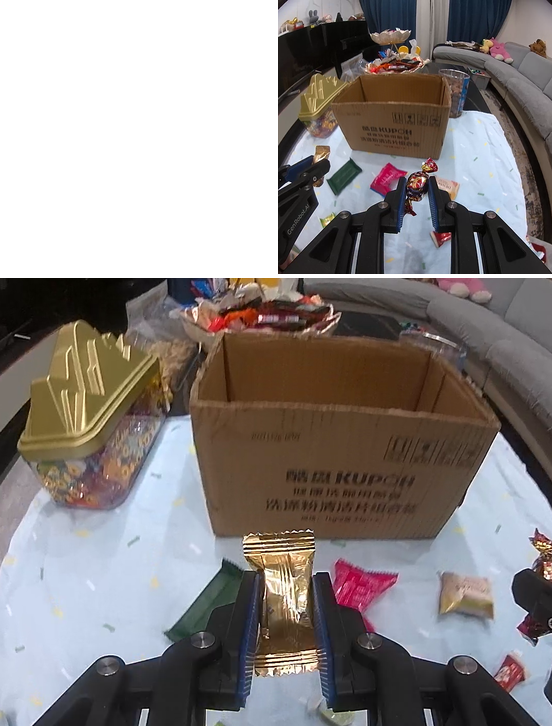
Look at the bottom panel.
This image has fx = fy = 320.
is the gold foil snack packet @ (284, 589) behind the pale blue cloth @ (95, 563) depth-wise No
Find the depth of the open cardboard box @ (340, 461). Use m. 0.223 m
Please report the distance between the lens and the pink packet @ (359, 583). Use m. 0.244 m
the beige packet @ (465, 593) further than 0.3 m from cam No
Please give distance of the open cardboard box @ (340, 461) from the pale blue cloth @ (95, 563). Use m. 0.255 m
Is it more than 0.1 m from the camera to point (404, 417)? Yes
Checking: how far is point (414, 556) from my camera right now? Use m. 0.291 m
